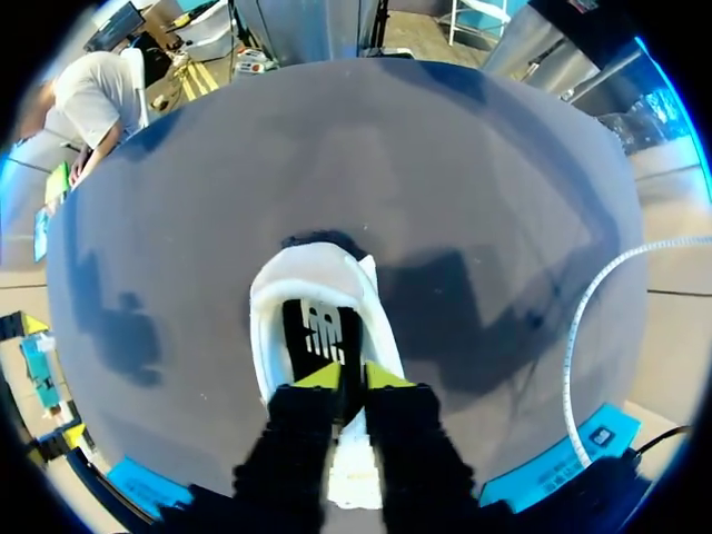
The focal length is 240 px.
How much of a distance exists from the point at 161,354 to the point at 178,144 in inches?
10.67

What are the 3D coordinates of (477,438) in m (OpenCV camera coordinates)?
(0.159, 0.215, 0.216)

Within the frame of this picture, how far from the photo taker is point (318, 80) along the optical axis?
0.693 feet

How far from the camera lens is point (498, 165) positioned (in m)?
0.216

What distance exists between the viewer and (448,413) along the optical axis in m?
0.215

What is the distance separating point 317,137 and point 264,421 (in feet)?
1.024

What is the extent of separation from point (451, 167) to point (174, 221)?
314mm

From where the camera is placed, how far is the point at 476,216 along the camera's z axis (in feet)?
0.706

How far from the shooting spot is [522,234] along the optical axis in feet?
0.710

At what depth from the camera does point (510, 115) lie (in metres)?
0.216

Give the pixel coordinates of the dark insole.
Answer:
[320,330]

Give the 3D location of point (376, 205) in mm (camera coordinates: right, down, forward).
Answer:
(21, -63, 213)

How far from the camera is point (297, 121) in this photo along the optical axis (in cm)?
21.1

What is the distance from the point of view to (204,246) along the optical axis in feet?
0.690

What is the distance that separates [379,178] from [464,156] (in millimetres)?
103
